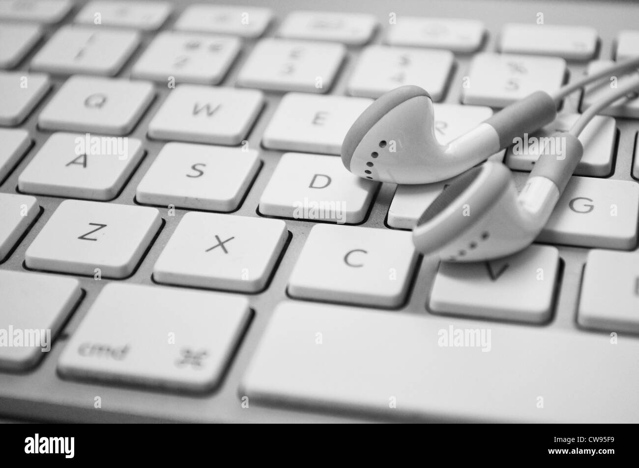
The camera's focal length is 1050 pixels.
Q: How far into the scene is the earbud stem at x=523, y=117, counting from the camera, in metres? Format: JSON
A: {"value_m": 0.134}
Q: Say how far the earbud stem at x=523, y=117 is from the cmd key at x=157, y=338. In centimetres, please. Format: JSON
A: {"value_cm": 5.4}
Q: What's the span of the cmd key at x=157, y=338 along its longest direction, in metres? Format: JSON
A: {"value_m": 0.020}
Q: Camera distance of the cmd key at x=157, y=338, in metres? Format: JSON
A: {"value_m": 0.117}
